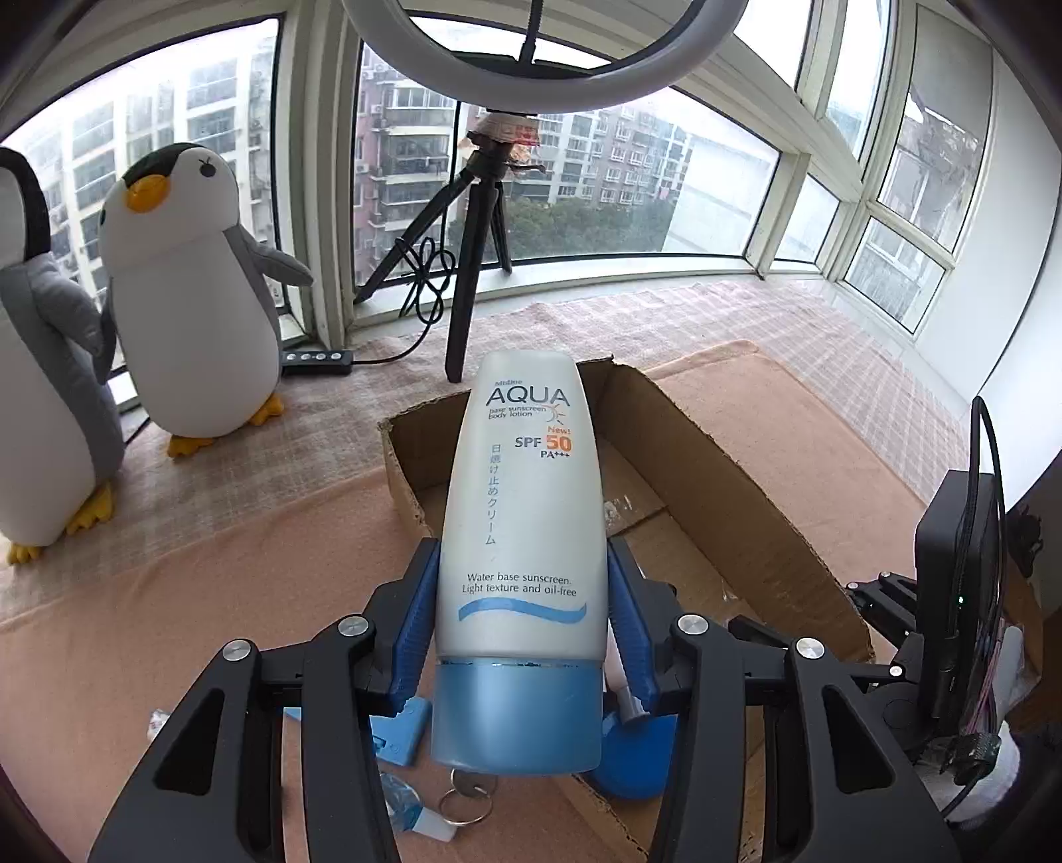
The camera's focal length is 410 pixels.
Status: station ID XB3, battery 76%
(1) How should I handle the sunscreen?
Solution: Grip its sides gently, without squeezing hard
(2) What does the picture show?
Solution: A gripper holds a white and blue sunscreen bottle above an open cardboard box, with plush penguins and a tripod by the windows.
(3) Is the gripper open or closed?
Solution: Closed around an object
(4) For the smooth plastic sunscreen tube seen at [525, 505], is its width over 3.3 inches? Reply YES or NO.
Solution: NO.
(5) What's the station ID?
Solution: The station ID is XB3.
